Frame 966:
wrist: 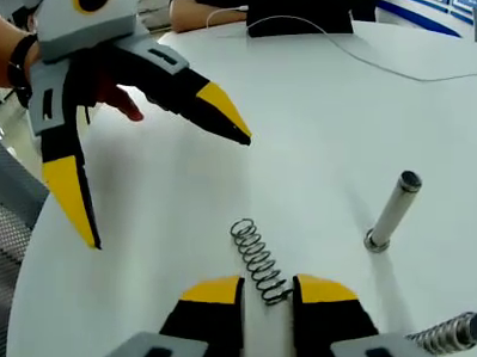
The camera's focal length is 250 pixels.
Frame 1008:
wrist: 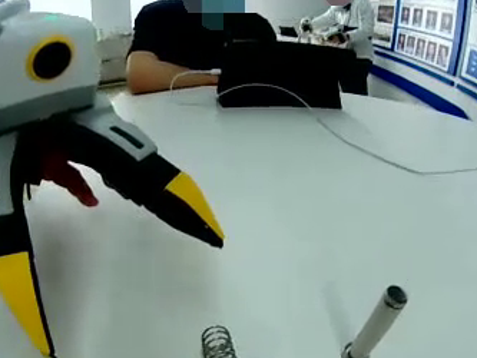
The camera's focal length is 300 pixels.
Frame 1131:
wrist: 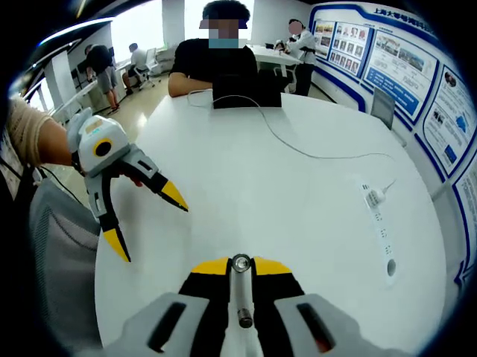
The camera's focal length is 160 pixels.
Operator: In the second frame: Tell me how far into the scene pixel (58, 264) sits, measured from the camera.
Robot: approximately 19.4 cm
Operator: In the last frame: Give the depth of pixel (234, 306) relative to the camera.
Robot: approximately 16.8 cm
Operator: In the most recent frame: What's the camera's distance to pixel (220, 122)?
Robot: approximately 40.0 cm
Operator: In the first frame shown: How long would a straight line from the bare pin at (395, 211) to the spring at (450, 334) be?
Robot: approximately 6.7 cm
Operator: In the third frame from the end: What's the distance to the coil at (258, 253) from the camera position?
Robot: approximately 14.3 cm
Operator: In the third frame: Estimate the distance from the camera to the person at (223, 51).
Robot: approximately 49.8 cm
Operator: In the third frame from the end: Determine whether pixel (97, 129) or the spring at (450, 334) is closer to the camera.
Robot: the spring at (450, 334)
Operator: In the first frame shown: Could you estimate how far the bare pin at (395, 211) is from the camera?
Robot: approximately 10.5 cm
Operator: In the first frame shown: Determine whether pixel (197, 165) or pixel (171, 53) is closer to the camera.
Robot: pixel (171, 53)
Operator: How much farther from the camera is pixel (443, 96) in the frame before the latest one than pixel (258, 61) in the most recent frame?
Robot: 91.4 cm
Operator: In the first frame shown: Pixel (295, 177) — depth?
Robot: approximately 18.1 cm
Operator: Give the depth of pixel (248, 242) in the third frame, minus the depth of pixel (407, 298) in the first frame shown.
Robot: 11.9 cm
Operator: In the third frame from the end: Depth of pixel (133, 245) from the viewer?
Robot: approximately 15.6 cm
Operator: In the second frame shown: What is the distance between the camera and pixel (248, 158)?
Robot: approximately 34.1 cm
